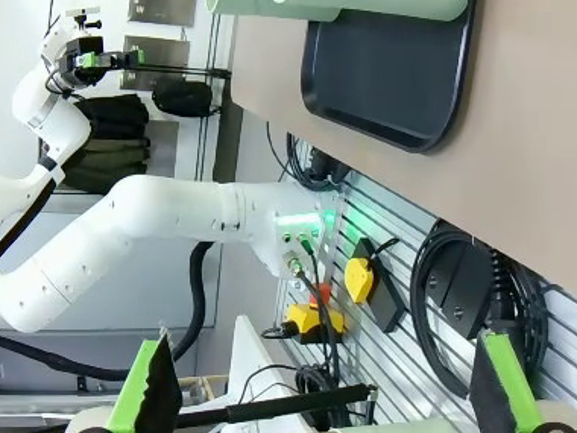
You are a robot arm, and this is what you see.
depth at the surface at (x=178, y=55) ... 414.1 cm.
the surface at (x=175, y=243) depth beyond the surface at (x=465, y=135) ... 389.7 cm.
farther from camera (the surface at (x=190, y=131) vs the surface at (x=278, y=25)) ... The surface at (x=190, y=131).
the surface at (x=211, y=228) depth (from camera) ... 94.8 cm.
